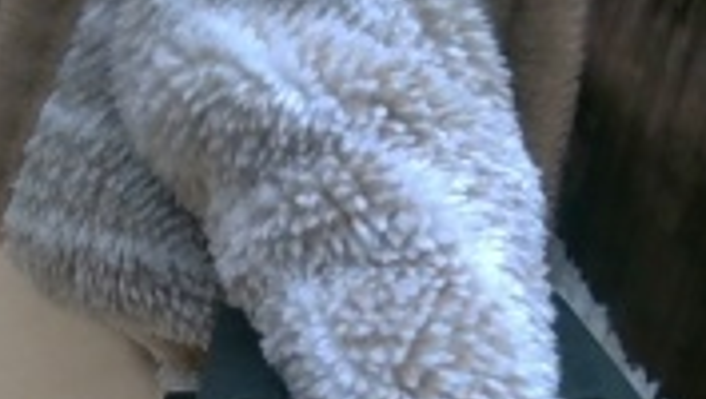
the spot at pixel <305, 129> depth from viewpoint ... 9 centimeters.
d(the spot at pixel <37, 381>, the spot at pixel <305, 129>) ... 13 centimeters.
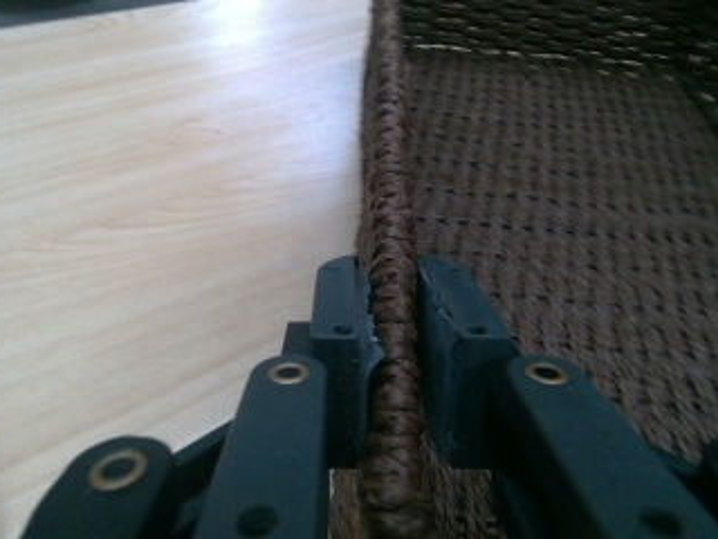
the spot at pixel <169, 131> depth from viewpoint ... 30 centimeters.
d(the spot at pixel <169, 131>, the spot at pixel <7, 138>) ... 9 centimeters.
